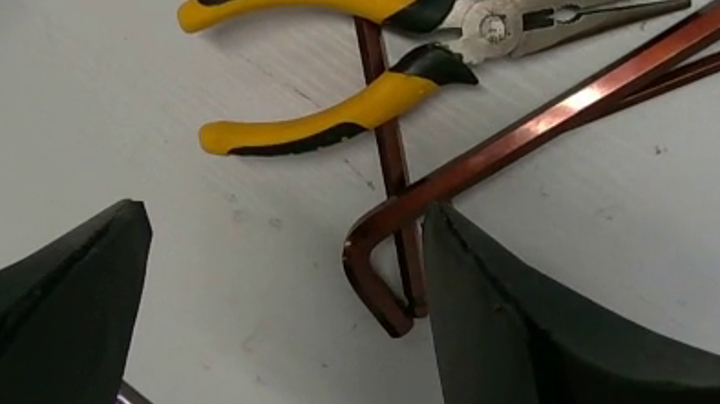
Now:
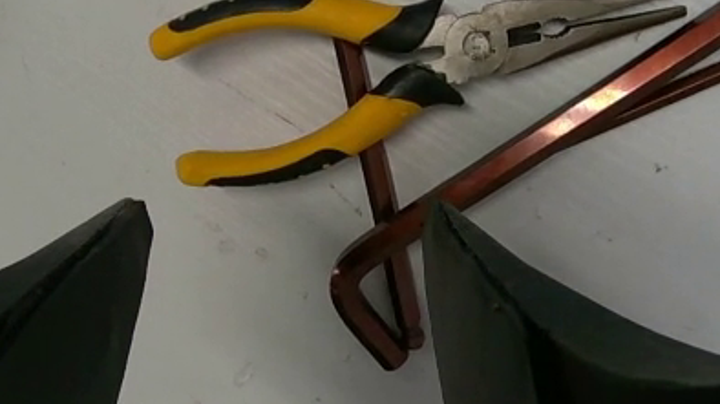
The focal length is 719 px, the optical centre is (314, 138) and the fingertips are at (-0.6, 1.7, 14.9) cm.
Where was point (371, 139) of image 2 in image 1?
[388, 115]
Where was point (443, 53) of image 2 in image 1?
[460, 35]
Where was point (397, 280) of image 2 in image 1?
[406, 250]
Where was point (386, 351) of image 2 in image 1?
[393, 319]
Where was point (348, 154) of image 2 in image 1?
[365, 128]
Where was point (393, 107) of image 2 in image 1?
[411, 84]
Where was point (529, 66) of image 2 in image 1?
[540, 50]
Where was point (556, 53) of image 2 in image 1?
[567, 39]
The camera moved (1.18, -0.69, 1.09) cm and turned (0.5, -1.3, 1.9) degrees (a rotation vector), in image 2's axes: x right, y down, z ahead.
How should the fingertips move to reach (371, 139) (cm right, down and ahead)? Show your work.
Match in image 1: (388, 115)
Lens distortion: small
With the camera's turn undone = (388, 115) rotated by (-0.5, 1.3, -1.9) degrees = (404, 119)
Disparity in x = 404 - 371 = 33 px
Pixels from centre = 404 - 314 = 90 px
Depth = (focal length · move right - pixels from centre · move ahead) / disparity = (719 · 1.18 - 90 · 1.09) / 33 = (848.42 - 98.1) / 33 = 750.32 / 33 = 22.7 cm
Right of the camera = (x - centre x) · depth / focal length = (371 - 314) · 22.7 / 719 = 1.8 cm
Down from the camera = (y - centre y) · depth / focal length = (139 - 138) · 22.7 / 719 = 0.0 cm
From the fingertips = (right, down, depth) - fingertips = (1.8, 0.0, 22.7) - (-0.6, 1.7, 14.9) = (2.4, -1.7, 7.8) cm
Between the fingers? no
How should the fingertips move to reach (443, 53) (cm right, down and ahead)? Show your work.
Match in image 1: (460, 35)
Lens distortion: small
With the camera's turn undone = (460, 35) rotated by (-0.5, 1.3, -1.9) degrees = (473, 36)
Disparity in x = 473 - 443 = 30 px
Pixels from centre = 473 - 314 = 159 px
Depth = (focal length · move right - pixels from centre · move ahead) / disparity = (719 · 1.18 - 159 · 1.09) / 30 = (848.42 - 173.31) / 30 = 675.11 / 30 = 22.5 cm
Right of the camera = (x - centre x) · depth / focal length = (443 - 314) · 22.5 / 719 = 4.0 cm
Down from the camera = (y - centre y) · depth / focal length = (53 - 138) · 22.5 / 719 = -2.7 cm
From the fingertips = (right, down, depth) - fingertips = (4.0, -2.7, 22.5) - (-0.6, 1.7, 14.9) = (4.6, -4.4, 7.6) cm
Between the fingers? no
